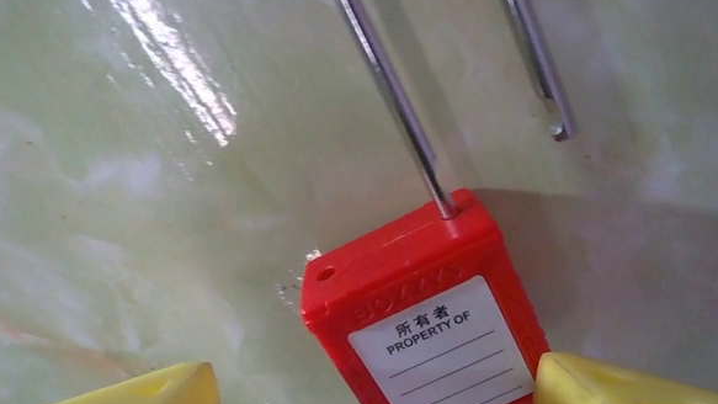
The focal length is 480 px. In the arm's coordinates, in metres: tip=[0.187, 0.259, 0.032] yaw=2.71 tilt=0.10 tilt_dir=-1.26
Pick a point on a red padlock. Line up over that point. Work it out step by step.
Red padlock: pixel (429, 345)
Spot straight below the gripper: (376, 379)
Error right in the picture ≈ 0.010 m
Error up in the picture ≈ 0.007 m
Picture right, in the arm's axes = (cos(yaw), sin(yaw)) = (cos(2.71), sin(2.71)) = (-0.908, 0.418)
Picture up, in the arm's axes = (-sin(yaw), cos(yaw)) = (-0.418, -0.908)
Move = error right × picture right + error up × picture up = 0.010 × (-0.908, 0.418) + 0.007 × (-0.418, -0.908) = (-0.012, -0.002) m
Target = tip + move = (0.187, 0.259) + (-0.012, -0.002) = (0.175, 0.257) m
Distance to move = √((-0.012)² + (-0.002)²) = 0.012 m
Lined up to begin with (within 0.02 m)? 0.012 < 0.02, so yes
